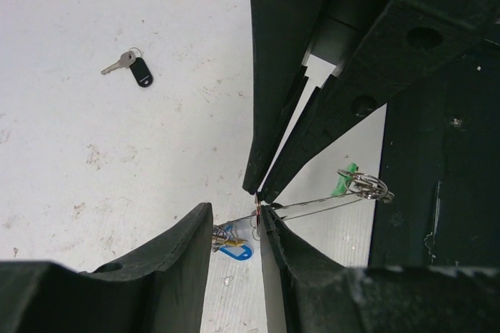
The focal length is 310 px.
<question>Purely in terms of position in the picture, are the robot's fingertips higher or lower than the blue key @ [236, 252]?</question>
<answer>The robot's fingertips are higher in the picture.</answer>
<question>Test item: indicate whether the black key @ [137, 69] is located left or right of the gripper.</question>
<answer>Horizontally, the black key @ [137, 69] is offset from the gripper to the left.</answer>
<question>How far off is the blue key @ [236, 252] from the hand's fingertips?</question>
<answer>Measured from the fingertips, the blue key @ [236, 252] is 21.3 cm away.</answer>
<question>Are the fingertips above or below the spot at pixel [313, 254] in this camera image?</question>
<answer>In the camera image, the fingertips are above the spot at pixel [313, 254].</answer>
